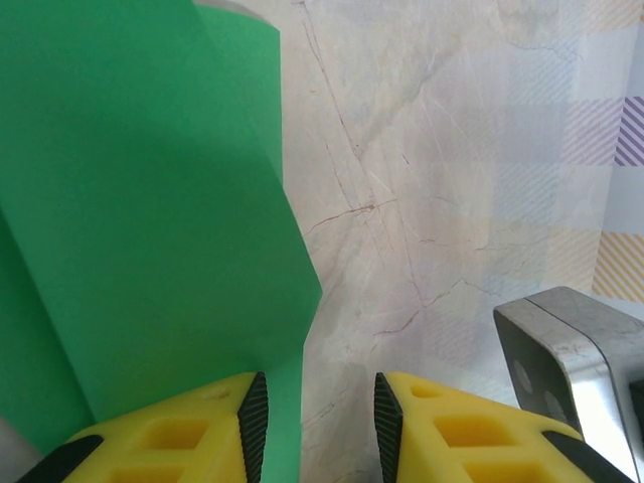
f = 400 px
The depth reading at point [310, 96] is 9.7 centimeters.
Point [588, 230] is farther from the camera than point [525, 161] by 18.3 centimeters.
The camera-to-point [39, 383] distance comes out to 6.4 centimeters.
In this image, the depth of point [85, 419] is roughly 7.0 centimeters.
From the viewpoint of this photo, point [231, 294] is 8.6 centimeters away.
